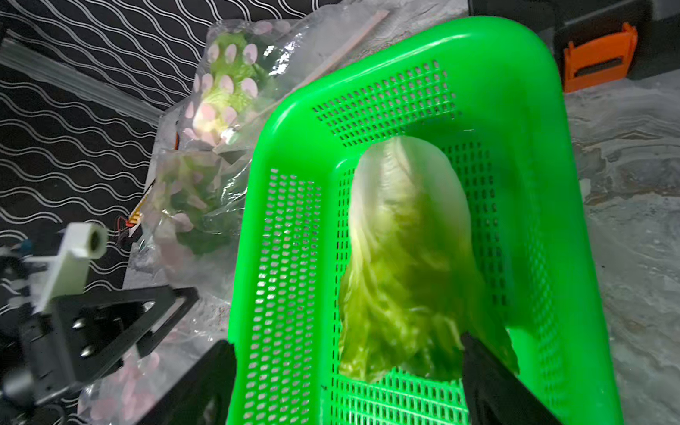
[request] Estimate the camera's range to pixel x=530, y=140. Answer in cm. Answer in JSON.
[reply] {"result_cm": 17}
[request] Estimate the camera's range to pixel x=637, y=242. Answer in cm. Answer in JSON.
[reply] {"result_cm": 19}
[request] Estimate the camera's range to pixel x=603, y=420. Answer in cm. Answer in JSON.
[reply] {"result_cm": 13}
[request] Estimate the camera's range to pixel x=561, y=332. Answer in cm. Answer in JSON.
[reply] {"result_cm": 14}
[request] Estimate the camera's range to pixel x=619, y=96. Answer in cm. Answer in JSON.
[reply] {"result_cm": 21}
